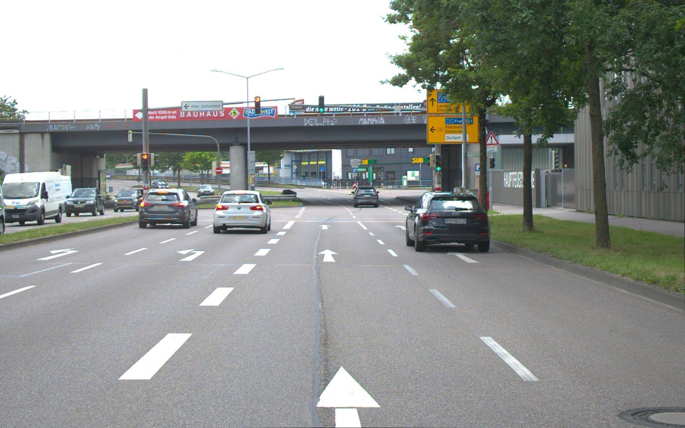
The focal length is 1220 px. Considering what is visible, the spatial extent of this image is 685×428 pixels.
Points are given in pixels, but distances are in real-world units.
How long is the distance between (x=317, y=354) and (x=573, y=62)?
800 inches

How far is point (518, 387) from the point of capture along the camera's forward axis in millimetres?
9480

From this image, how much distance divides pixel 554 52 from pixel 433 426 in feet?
68.1

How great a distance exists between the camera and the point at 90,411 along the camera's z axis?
831 cm

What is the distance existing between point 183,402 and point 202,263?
15564mm

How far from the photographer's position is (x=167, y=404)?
8.59 metres

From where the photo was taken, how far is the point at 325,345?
39.4ft

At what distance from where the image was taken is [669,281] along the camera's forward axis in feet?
57.2

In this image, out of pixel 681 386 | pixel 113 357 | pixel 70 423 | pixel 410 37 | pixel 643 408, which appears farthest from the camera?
pixel 410 37

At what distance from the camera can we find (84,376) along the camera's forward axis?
981cm

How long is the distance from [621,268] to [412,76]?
80.7 ft

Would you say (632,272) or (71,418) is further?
(632,272)

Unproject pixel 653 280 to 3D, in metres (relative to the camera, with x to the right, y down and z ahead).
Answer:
(4.60, 1.03, 17.95)

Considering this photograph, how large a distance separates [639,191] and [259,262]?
3034 cm

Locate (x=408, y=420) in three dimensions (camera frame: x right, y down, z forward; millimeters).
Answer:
(454, 1385, 8089)

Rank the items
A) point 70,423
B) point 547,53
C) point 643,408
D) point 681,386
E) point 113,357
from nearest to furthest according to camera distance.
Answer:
1. point 70,423
2. point 643,408
3. point 681,386
4. point 113,357
5. point 547,53

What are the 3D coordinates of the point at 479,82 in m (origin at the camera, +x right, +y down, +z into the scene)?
(4.78, -4.34, 42.04)

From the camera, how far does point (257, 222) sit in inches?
1564

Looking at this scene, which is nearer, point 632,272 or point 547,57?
point 632,272

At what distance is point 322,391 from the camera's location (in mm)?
9127

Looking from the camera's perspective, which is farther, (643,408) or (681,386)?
(681,386)

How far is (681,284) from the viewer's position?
1705 cm

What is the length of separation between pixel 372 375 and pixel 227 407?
1850mm
